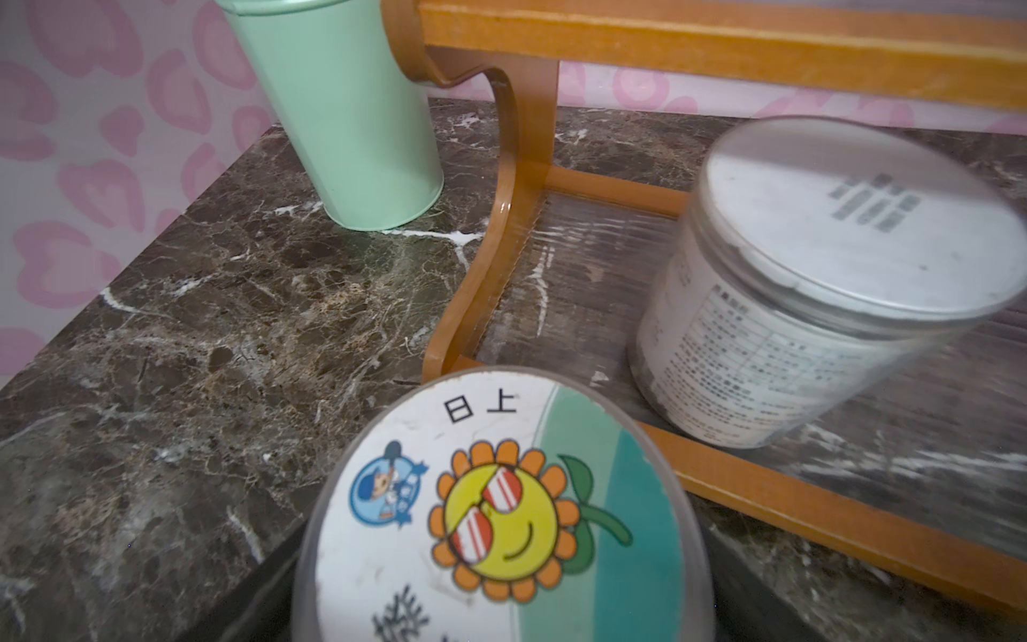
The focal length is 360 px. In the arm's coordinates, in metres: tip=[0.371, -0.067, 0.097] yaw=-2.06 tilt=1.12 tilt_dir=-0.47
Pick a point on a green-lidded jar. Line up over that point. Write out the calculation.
Green-lidded jar: at (351, 108)
Where the gripper would land: (502, 523)
Offset right in the picture ≈ -0.091 m
Offset up in the picture ≈ 0.210 m
Picture right, in the arm's axes = (cos(yaw), sin(yaw)) = (cos(-2.06), sin(-2.06)) = (-0.470, -0.883)
Picture up, in the arm's axes = (-sin(yaw), cos(yaw)) = (0.883, -0.470)
Move = offset right × picture right + offset up × picture up = -0.091 × (-0.470, -0.883) + 0.210 × (0.883, -0.470) = (0.228, -0.018) m
Goal = tip + move = (0.371, -0.067) + (0.228, -0.018) = (0.599, -0.085) m
Length of the move = √(0.228² + (-0.018)²) = 0.229 m
Lined up to begin with (within 0.02 m)? 0.229 ≥ 0.02, so no
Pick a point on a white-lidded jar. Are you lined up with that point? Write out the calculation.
White-lidded jar: at (850, 250)
Where the gripper would land: (502, 523)
Offset right in the picture ≈ 0.092 m
Offset up in the picture ≈ 0.052 m
Picture right, in the arm's axes = (cos(yaw), sin(yaw)) = (cos(-2.06), sin(-2.06)) = (-0.470, -0.883)
Picture up, in the arm's axes = (-sin(yaw), cos(yaw)) = (0.883, -0.470)
Move = offset right × picture right + offset up × picture up = 0.092 × (-0.470, -0.883) + 0.052 × (0.883, -0.470) = (0.003, -0.106) m
Goal = tip + move = (0.371, -0.067) + (0.003, -0.106) = (0.374, -0.173) m
Length of the move = √(0.003² + (-0.106)²) = 0.106 m
Lined up (within 0.02 m)? 0.106 ≥ 0.02, so no
